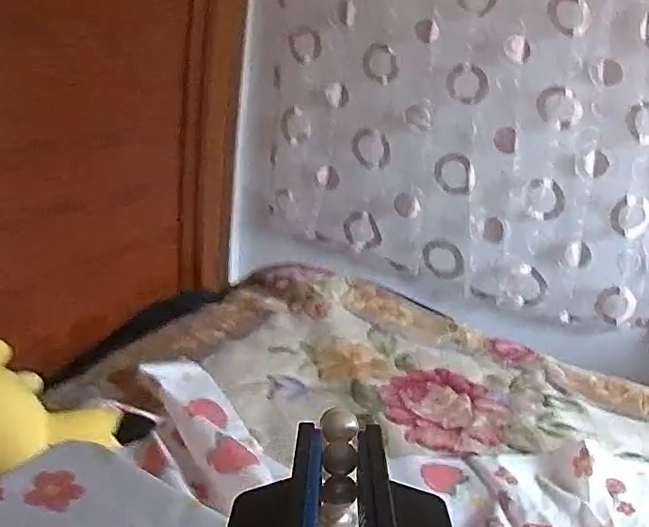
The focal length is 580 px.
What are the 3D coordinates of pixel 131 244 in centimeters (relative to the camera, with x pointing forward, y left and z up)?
(121.7, 42.0, 4.5)

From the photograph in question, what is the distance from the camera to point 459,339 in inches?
53.59

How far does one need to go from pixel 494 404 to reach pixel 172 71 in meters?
0.982

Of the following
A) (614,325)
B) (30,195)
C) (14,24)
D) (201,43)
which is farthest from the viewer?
(614,325)

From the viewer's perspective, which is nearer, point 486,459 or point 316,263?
point 486,459

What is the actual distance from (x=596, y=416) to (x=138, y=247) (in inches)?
41.33

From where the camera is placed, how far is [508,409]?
1.105 meters

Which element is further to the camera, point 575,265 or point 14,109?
point 575,265

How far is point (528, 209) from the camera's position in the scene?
1926 mm

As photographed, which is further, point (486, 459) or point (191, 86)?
point (191, 86)

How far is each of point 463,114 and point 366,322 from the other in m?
0.968

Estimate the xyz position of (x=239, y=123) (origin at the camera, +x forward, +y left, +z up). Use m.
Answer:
(2.348, 0.351, 0.581)

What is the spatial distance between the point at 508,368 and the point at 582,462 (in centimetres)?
38.7

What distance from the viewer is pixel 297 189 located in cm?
232.1

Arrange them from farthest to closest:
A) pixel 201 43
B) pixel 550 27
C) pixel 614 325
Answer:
pixel 614 325 → pixel 550 27 → pixel 201 43

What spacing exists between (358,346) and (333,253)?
3.594ft

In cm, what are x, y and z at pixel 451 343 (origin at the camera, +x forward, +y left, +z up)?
(134.4, -30.1, -18.7)

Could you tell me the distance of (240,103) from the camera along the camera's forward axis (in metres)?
2.317

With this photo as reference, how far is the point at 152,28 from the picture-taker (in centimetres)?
109.5

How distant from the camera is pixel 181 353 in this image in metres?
1.111

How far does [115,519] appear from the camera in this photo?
42.7 centimetres

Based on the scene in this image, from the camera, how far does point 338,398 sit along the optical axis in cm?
108.7

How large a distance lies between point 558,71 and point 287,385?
4.539ft
